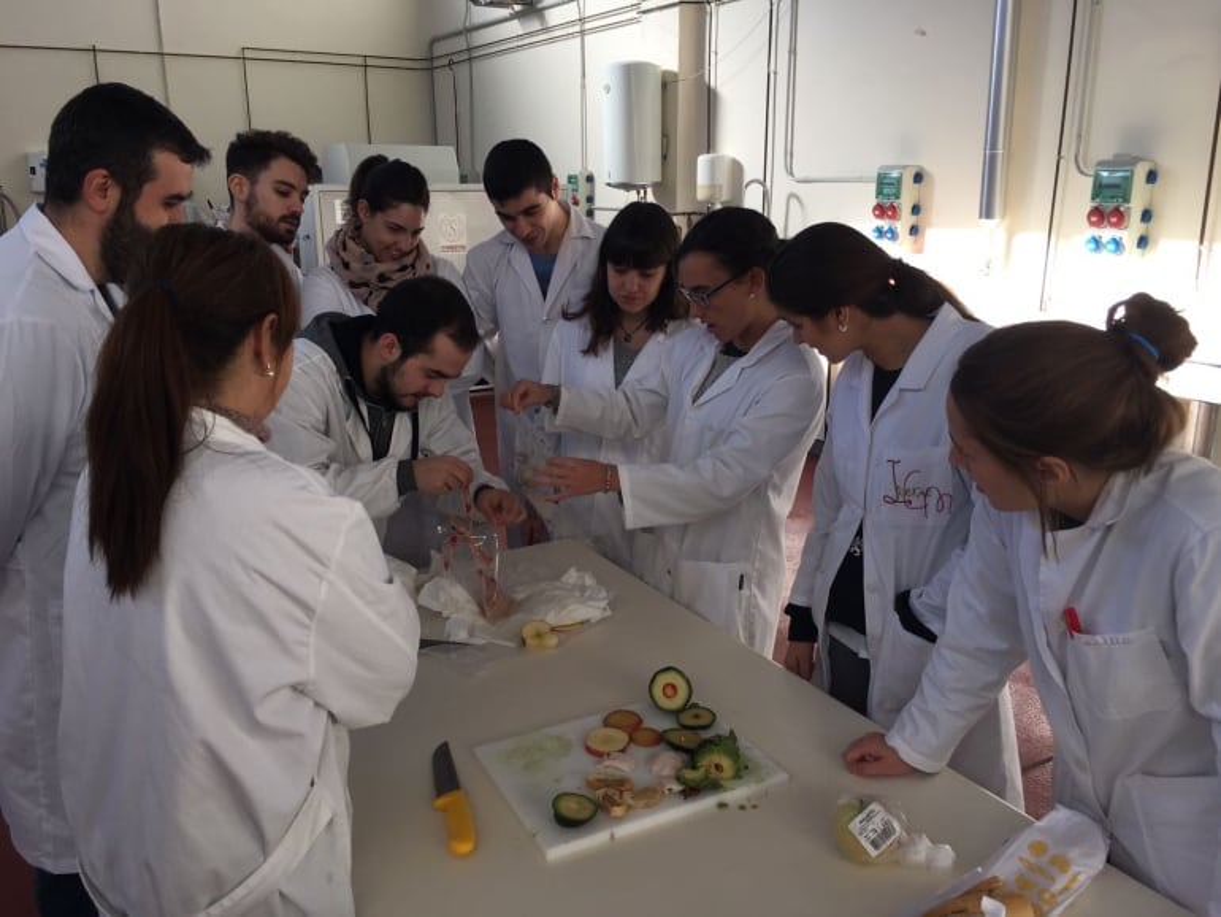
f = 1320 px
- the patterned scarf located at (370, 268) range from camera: 3.026 m
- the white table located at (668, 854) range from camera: 1.689 m
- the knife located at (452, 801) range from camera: 1.760 m
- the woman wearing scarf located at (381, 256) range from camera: 3.033 m
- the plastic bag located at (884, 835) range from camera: 1.663 m
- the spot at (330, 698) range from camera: 1.597 m
